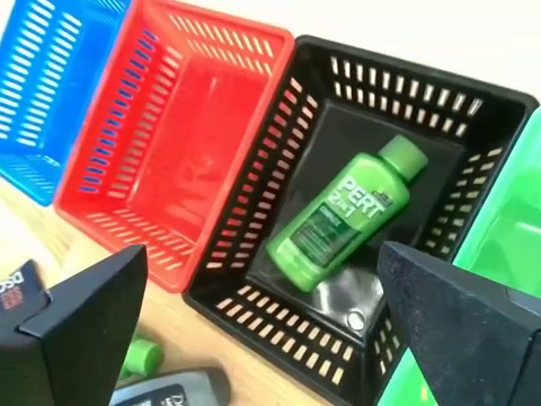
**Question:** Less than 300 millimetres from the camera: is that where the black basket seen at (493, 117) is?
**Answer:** yes

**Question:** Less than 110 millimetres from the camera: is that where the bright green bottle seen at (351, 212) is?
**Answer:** no

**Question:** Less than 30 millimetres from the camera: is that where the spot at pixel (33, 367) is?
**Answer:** no

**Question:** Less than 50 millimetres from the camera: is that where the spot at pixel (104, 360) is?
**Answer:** no

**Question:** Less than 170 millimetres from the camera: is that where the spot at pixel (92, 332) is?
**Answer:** yes

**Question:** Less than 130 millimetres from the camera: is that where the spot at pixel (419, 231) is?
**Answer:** no

